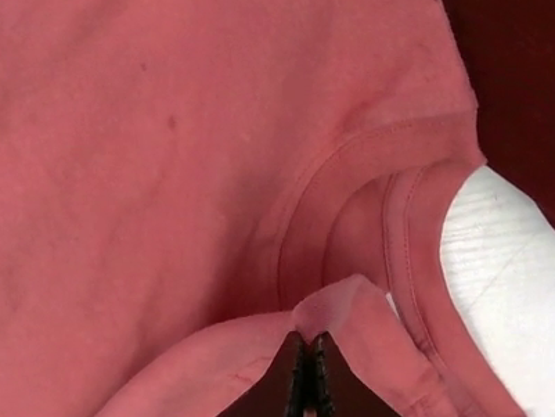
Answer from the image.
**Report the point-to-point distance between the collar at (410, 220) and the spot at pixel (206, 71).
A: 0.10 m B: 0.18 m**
A: 0.10 m

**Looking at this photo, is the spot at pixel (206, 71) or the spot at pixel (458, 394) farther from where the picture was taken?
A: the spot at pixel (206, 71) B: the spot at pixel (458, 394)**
B: the spot at pixel (458, 394)

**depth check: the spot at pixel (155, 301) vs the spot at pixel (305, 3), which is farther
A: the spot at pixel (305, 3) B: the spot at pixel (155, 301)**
B: the spot at pixel (155, 301)

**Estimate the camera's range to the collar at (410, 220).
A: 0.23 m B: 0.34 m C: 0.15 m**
A: 0.23 m

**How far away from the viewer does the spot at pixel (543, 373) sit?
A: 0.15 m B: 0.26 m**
B: 0.26 m

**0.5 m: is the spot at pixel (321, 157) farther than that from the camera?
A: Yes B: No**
B: No

